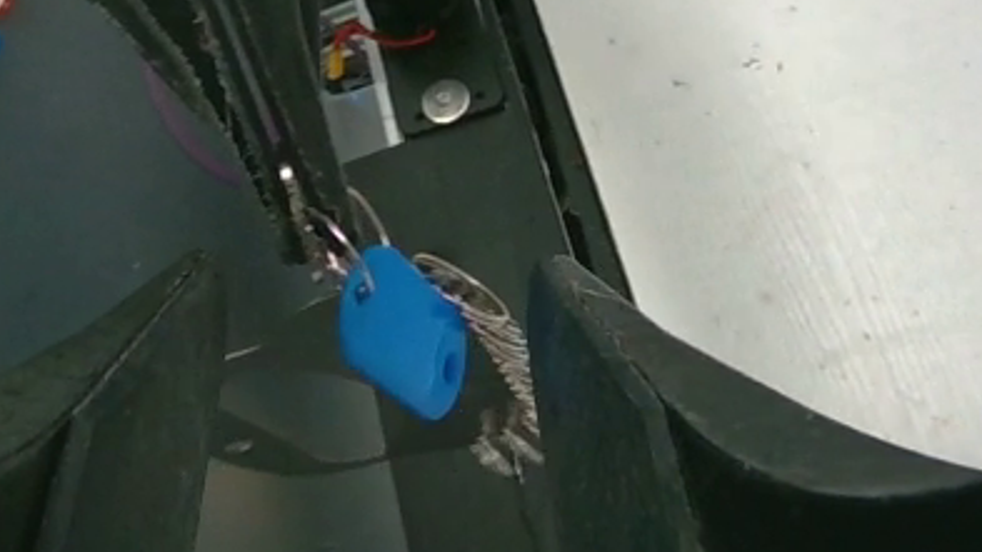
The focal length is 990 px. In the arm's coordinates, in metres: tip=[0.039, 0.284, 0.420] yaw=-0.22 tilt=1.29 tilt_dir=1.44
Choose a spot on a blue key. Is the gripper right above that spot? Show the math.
Blue key: at (403, 335)
Going straight down, the gripper lands at: (448, 332)
Gap right in the image ~ -0.007 m
Gap up in the image ~ -0.002 m
Image right, in the arm's axes = (cos(yaw), sin(yaw)) = (cos(-0.22), sin(-0.22)) = (0.976, -0.218)
Image up, in the arm's axes = (-sin(yaw), cos(yaw)) = (0.218, 0.976)
Move = gap right * image right + gap up * image up = -0.007 * (0.976, -0.218) + (-0.002) * (0.218, 0.976) = (-0.007, 0.000) m
Goal = tip + move = (0.039, 0.284) + (-0.007, 0.000) = (0.032, 0.284) m
Distance to move = sqrt((-0.007)**2 + 0.000**2) = 0.007 m
Lined up (within 0.02 m)? 0.007 < 0.02, so yes
